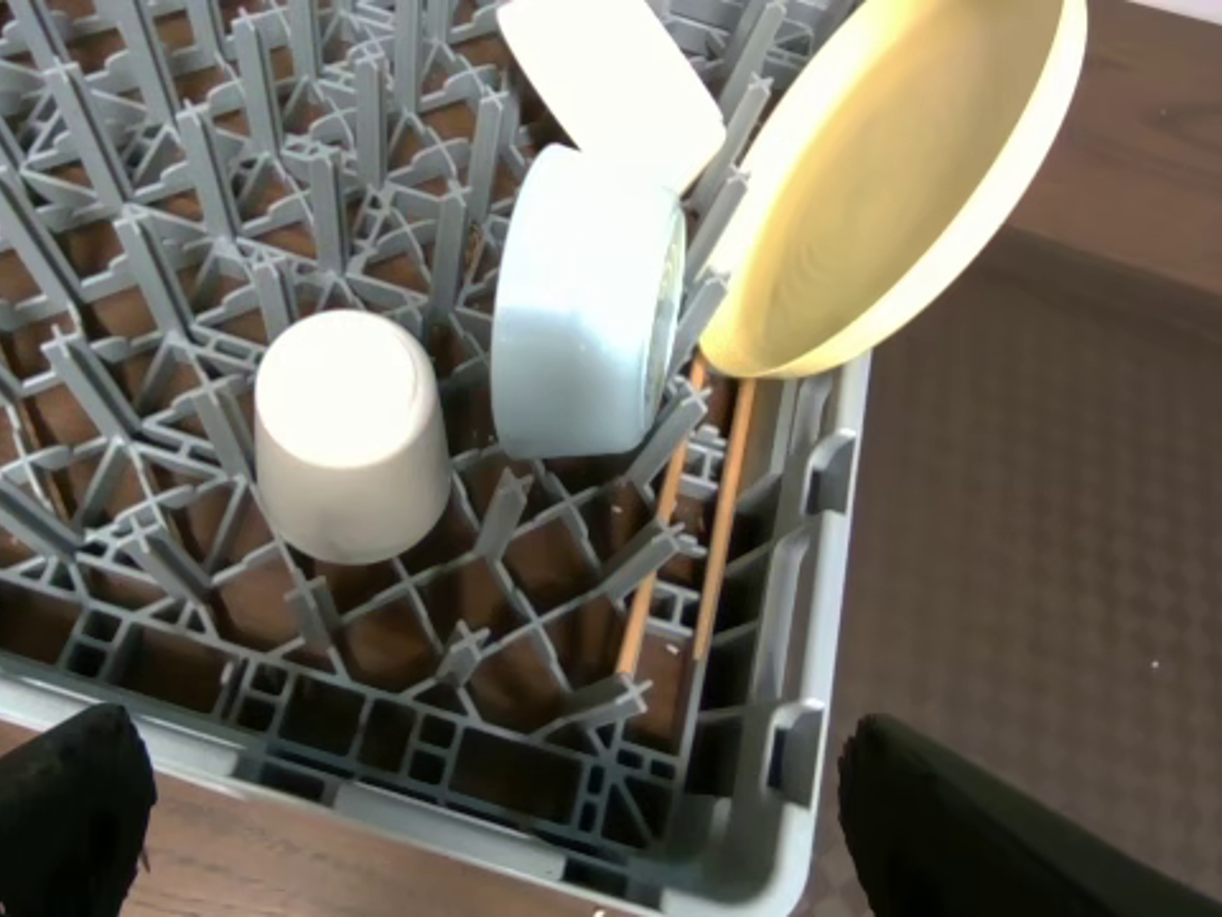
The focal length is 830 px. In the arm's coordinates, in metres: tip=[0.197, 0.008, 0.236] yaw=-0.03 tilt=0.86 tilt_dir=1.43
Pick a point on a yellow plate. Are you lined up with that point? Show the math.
Yellow plate: pixel (892, 161)
Where the gripper would land, going straight down: (409, 785)
Gap right in the picture ~ 0.178 m
Gap up in the picture ~ 0.234 m
Picture right, in the arm's axes = (cos(yaw), sin(yaw)) = (cos(-0.03), sin(-0.03)) = (1.000, -0.030)
Picture up, in the arm's axes = (-sin(yaw), cos(yaw)) = (0.030, 1.000)
Move = gap right * picture right + gap up * picture up = 0.178 * (1.000, -0.030) + 0.234 * (0.030, 1.000) = (0.185, 0.229) m
Target = tip + move = (0.197, 0.008) + (0.185, 0.229) = (0.382, 0.237) m
Length of the move = sqrt(0.185**2 + 0.229**2) = 0.294 m
Lined up (within 0.02 m)? 0.294 >= 0.02, so no
